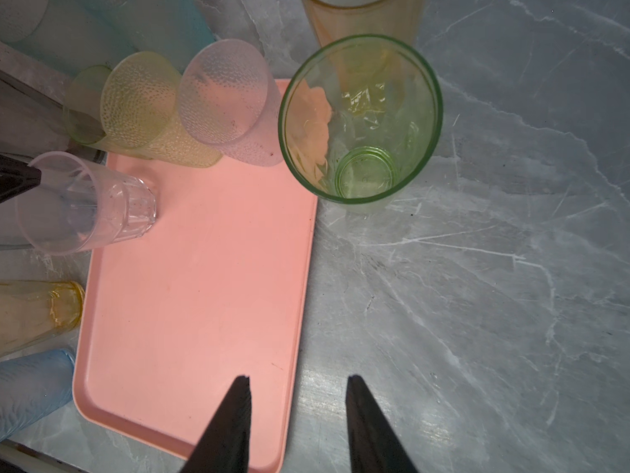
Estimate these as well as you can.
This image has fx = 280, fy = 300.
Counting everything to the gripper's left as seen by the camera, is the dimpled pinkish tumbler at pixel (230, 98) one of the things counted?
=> Yes
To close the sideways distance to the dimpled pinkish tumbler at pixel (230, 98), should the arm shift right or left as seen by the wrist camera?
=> Left
